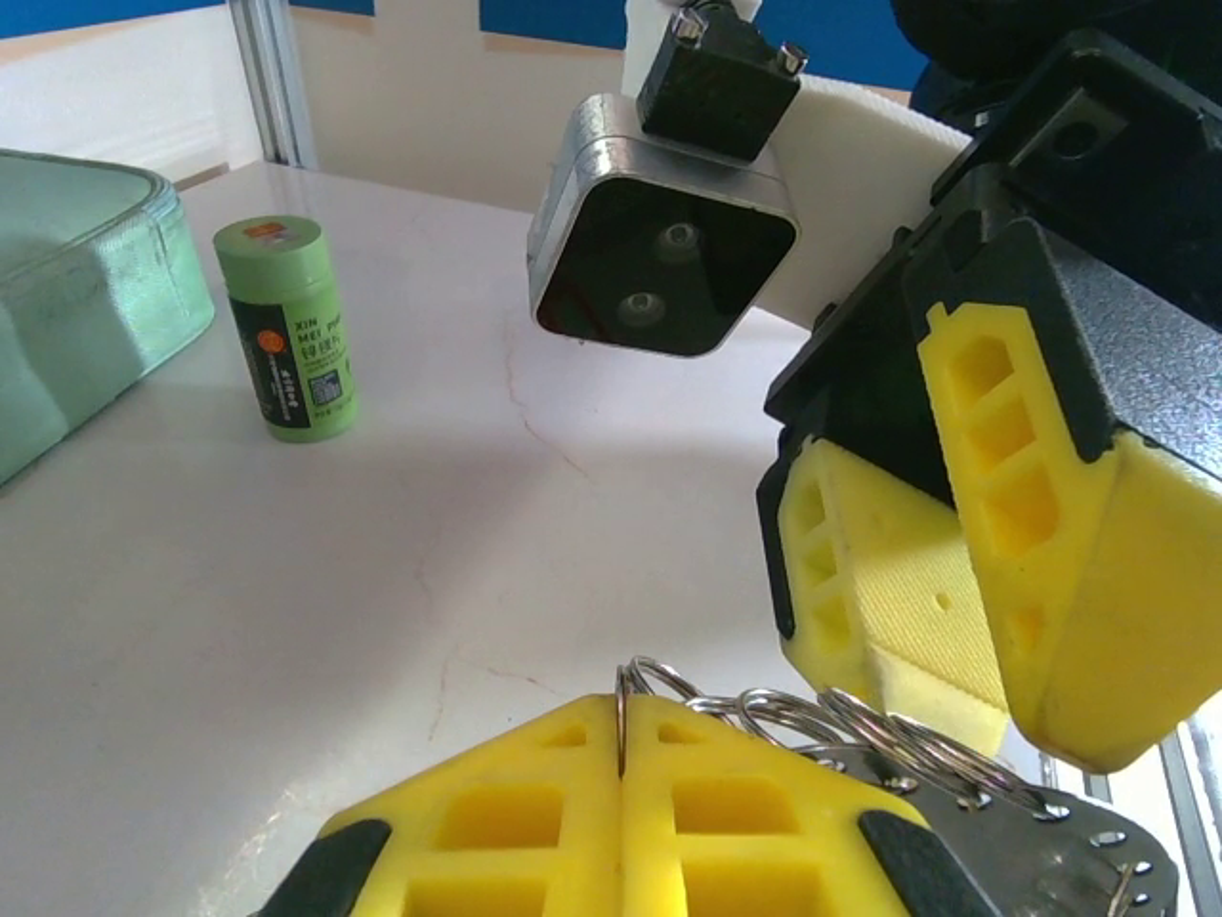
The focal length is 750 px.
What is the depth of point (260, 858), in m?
0.24
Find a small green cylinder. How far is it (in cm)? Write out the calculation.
Pixel: (287, 329)
Endpoints: (262, 216), (322, 438)
Span in the image = √((322 - 262)² + (438 - 216)²) = 230 px
Actual span ≈ 11.4 cm
Depth = focal length · actual span / span in the image = 750 · 11.4 / 230 = 37.2 cm
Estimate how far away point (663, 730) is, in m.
0.08
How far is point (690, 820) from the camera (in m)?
0.07
